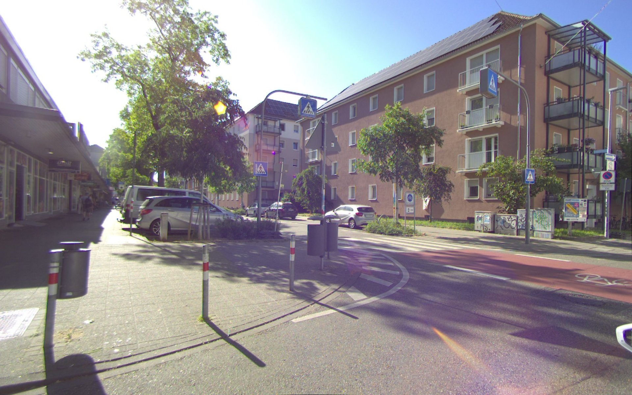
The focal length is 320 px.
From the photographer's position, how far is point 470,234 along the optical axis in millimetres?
15445

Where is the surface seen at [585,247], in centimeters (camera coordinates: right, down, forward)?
(1006, 171, 1222)

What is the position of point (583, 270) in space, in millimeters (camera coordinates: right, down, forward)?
(5968, 1526, 7300)

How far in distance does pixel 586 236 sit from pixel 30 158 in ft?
89.4

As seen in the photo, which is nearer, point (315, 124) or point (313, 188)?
point (315, 124)

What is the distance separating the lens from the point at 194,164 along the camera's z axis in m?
10.2

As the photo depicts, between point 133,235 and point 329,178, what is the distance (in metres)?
27.7

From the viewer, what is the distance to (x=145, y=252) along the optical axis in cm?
785

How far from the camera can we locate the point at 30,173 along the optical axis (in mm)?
16122

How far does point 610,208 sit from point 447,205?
46.4 ft

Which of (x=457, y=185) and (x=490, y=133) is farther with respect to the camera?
(x=457, y=185)

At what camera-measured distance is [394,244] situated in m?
11.2

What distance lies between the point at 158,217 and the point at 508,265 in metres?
10.8

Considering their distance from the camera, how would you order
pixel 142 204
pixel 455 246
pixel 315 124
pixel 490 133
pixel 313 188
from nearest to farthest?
pixel 315 124 → pixel 455 246 → pixel 142 204 → pixel 490 133 → pixel 313 188

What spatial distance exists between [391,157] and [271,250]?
37.4 feet

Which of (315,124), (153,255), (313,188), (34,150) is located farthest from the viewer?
(313,188)

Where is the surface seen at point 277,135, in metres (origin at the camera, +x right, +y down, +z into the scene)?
(-6.80, -10.34, 54.30)

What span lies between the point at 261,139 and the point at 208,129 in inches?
1688

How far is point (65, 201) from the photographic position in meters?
27.7

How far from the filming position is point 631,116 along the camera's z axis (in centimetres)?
2889

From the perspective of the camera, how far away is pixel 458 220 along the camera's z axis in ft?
74.4

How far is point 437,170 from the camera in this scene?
21.9m

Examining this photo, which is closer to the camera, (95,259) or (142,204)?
(95,259)
